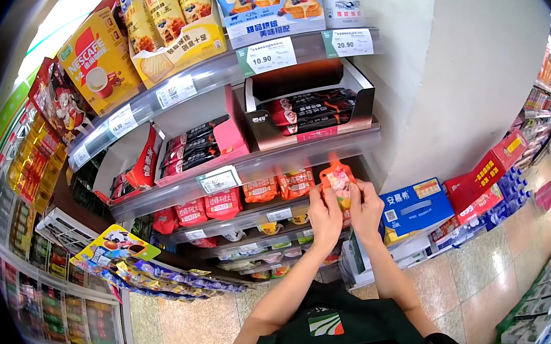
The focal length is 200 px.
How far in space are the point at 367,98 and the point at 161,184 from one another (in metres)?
0.371

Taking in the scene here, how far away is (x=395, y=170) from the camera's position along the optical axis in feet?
1.332

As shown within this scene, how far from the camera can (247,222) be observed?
53.9 cm

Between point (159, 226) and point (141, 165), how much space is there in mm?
250

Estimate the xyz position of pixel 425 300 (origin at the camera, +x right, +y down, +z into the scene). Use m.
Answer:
(1.096, 0.944, 0.963)

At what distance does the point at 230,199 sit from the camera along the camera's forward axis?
46.8 centimetres

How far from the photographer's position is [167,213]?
19.80 inches

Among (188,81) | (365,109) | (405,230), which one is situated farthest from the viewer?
(405,230)

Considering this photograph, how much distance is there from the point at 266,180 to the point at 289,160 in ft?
0.232

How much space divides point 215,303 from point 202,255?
2.812ft

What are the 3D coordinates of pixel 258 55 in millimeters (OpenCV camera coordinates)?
(-25, -146, 225)

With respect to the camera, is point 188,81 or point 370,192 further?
point 370,192

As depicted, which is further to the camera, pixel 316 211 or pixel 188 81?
pixel 316 211

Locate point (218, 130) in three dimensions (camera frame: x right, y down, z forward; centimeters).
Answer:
(-7.9, -5.8, 27.1)

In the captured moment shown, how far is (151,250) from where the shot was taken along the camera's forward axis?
1.278 ft

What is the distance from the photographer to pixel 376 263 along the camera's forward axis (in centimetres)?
33.1

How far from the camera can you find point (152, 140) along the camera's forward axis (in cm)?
36.9

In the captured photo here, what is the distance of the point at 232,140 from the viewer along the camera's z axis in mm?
297

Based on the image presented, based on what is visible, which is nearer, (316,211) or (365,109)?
(365,109)

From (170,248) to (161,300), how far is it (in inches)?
52.08

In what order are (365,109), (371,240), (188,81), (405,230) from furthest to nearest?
(405,230)
(371,240)
(365,109)
(188,81)

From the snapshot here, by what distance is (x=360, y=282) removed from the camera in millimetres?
703

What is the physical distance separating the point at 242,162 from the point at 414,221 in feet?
1.495
